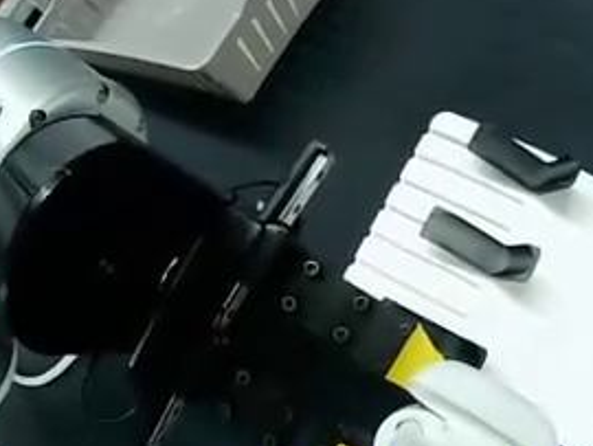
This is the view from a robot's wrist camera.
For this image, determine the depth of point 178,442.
Approximately 32 centimeters.
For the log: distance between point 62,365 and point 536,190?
Approximately 43 centimeters.
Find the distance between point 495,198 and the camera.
Approximately 27 centimeters.
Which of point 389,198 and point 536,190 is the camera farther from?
Point 389,198.
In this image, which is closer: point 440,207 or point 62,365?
Point 440,207.
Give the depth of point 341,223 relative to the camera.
Approximately 31 centimeters.
